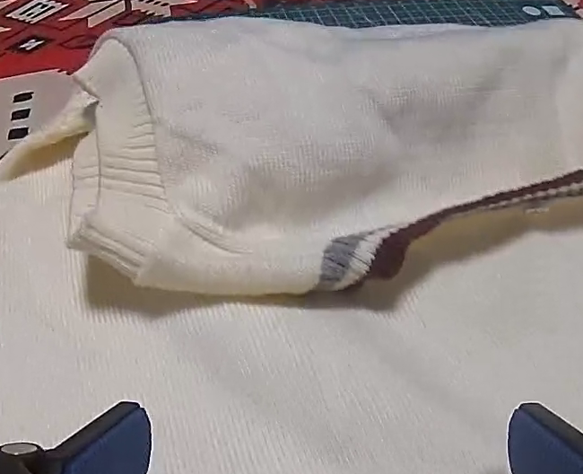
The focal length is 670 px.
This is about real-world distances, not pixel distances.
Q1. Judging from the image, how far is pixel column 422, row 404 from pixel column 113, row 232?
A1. 115 millimetres

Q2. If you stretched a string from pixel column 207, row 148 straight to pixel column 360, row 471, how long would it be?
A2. 119 millimetres

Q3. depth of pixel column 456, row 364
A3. 218 millimetres

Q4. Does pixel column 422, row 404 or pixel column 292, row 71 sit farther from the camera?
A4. Pixel column 292, row 71

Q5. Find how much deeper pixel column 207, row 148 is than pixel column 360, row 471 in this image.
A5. 41 millimetres

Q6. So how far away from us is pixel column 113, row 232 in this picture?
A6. 217 millimetres

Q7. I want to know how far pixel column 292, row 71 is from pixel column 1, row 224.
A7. 136 millimetres

